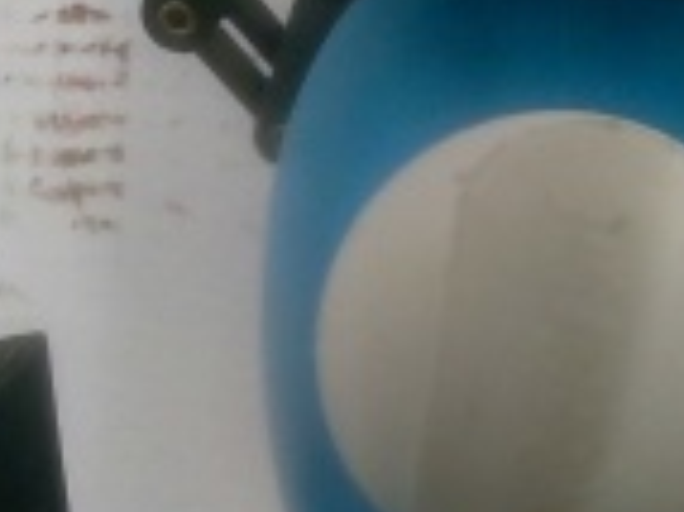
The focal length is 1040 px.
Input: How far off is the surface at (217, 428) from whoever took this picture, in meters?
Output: 0.344 meters
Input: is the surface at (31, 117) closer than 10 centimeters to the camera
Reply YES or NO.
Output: NO
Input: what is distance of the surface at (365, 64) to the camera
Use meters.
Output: 0.120 meters
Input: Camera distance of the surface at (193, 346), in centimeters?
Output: 34.3 centimeters
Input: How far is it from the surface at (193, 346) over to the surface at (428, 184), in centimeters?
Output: 25.5 centimeters
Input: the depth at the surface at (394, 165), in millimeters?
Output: 100 millimeters
